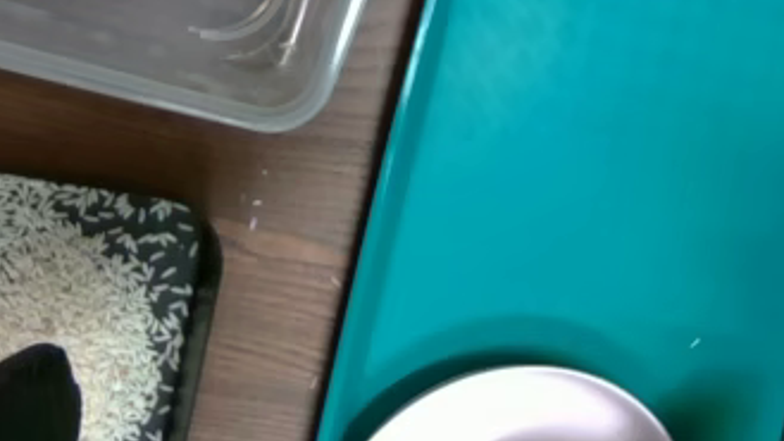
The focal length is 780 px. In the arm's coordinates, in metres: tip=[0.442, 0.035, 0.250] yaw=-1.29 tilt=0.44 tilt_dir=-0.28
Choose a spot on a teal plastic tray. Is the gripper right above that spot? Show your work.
Teal plastic tray: at (663, 44)
Where the gripper would land: (306, 137)
Offset right in the image ≈ 0.170 m
Offset up in the image ≈ 0.044 m
Image right, in the arm's axes = (cos(yaw), sin(yaw)) = (cos(-1.29), sin(-1.29)) = (0.277, -0.961)
Image up, in the arm's axes = (-sin(yaw), cos(yaw)) = (0.961, 0.277)
Move = offset right × image right + offset up × image up = 0.170 × (0.277, -0.961) + 0.044 × (0.961, 0.277) = (0.089, -0.151) m
Target = tip + move = (0.442, 0.035) + (0.089, -0.151) = (0.531, -0.116) m
Distance to move = √(0.089² + (-0.151)²) = 0.175 m
Lined up (within 0.02 m)? 0.175 ≥ 0.02, so no
